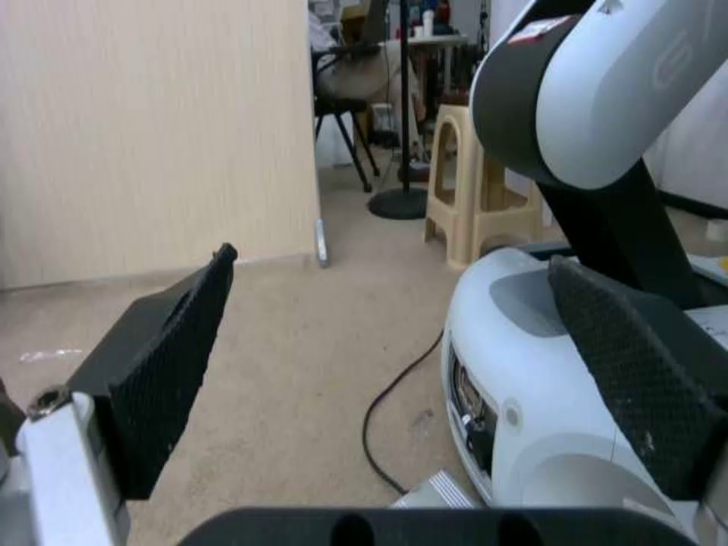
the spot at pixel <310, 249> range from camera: 143.3 centimeters.
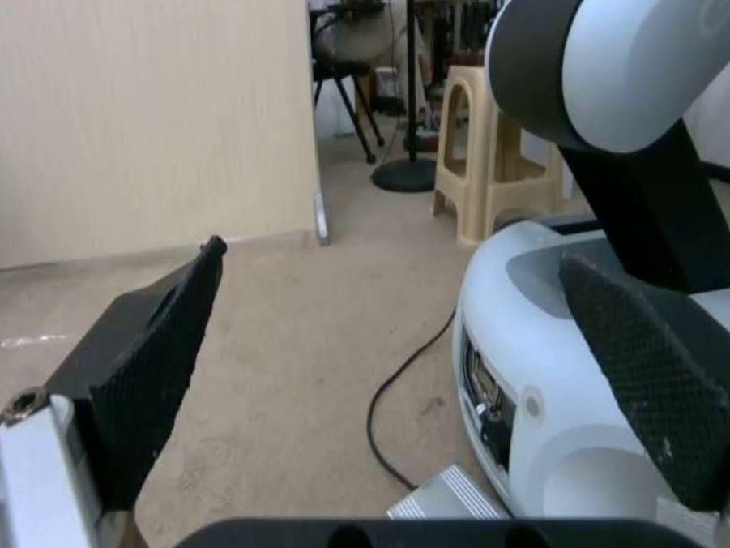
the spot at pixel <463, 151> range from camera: 147.5 centimeters.
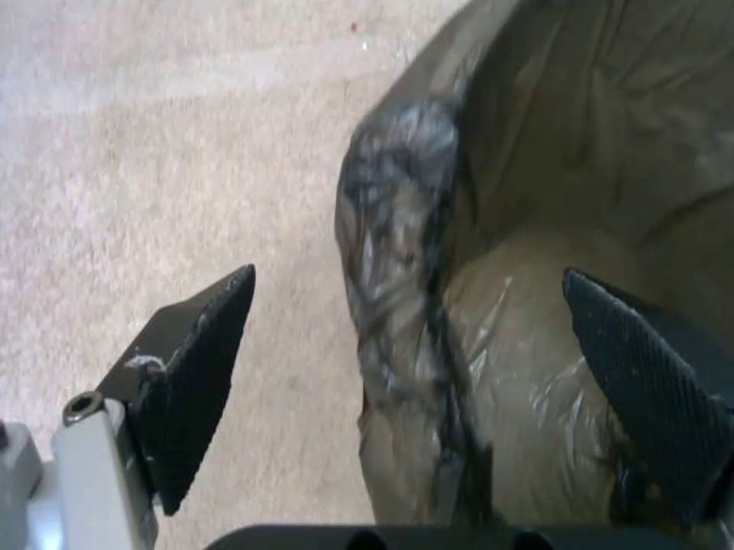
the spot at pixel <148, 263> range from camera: 35.6 centimeters.
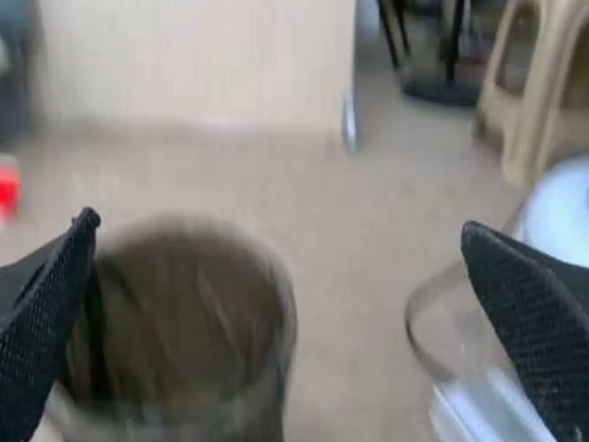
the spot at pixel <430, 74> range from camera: 207.6 centimeters.
